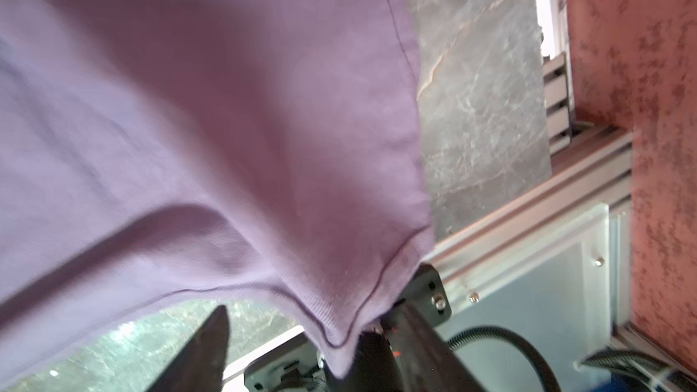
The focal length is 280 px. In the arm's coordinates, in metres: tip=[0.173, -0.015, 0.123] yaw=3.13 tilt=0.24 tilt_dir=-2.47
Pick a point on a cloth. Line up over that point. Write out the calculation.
Cloth: at (131, 141)
Going straight down, the gripper lands at: (284, 191)
Offset right in the image: about -0.094 m
Offset up in the image: about 0.039 m
Image right, in the arm's axes = (cos(yaw), sin(yaw)) = (cos(3.13), sin(3.13)) = (-1.000, 0.012)
Image up, in the arm's axes = (-sin(yaw), cos(yaw)) = (-0.012, -1.000)
Move = offset right * image right + offset up * image up = -0.094 * (-1.000, 0.012) + 0.039 * (-0.012, -1.000) = (0.094, -0.040) m
Target = tip + move = (0.173, -0.015) + (0.094, -0.040) = (0.267, -0.055) m
Length of the move = sqrt(0.094^2 + (-0.040)^2) = 0.102 m
Lined up before moving (within 0.02 m)? 0.102 >= 0.02, so no
